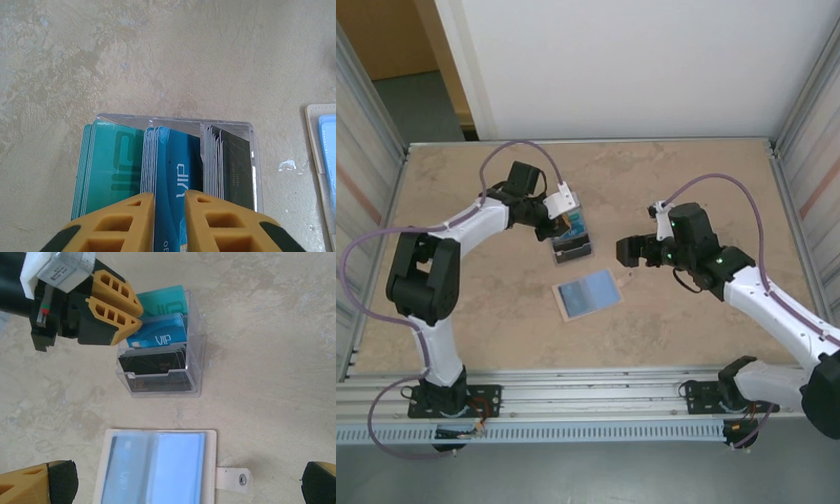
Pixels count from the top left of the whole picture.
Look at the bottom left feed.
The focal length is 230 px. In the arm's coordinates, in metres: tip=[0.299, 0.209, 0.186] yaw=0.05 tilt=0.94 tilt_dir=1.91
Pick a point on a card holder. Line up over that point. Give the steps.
Card holder: at (176, 475)
Where the gripper would land: (244, 482)
Gap right in the image ~ -0.081 m
Gap up in the image ~ 0.010 m
Image right, in the arm's axes = (cos(yaw), sin(yaw)) = (cos(0.05), sin(0.05)) = (0.999, 0.050)
Image up, in the arm's axes = (-sin(yaw), cos(yaw)) = (-0.050, 0.999)
Move = gap right * image right + gap up * image up = -0.081 * (0.999, 0.050) + 0.010 * (-0.050, 0.999) = (-0.081, 0.006) m
New position = tip + move = (0.299, 0.209) + (-0.081, 0.006) = (0.218, 0.215) m
Distance to move = sqrt((-0.081)**2 + 0.006**2) = 0.081 m
Lined up before moving (within 0.02 m)? 0.081 >= 0.02, so no
